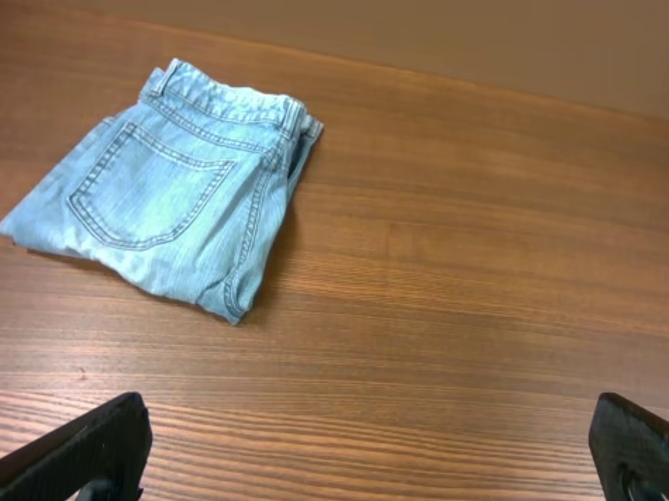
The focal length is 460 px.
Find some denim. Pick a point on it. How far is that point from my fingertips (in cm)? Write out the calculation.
Where the fingertips would meet: at (369, 416), depth ≈ 9.5 cm
Denim: at (158, 203), depth ≈ 44.2 cm
Ahead = object depth - fingertip depth = 44.2 - 9.5 = 34.7 cm
Right of the fingertips ≈ -20.8 cm
Down from the fingertips ≈ -8.3 cm
Distance = √(ahead² + right² + down²) = √(34.7² + (-20.8)² + (-8.3)²) = 41.3 cm
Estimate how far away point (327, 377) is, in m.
0.415
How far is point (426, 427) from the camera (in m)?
0.409
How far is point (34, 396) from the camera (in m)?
0.364
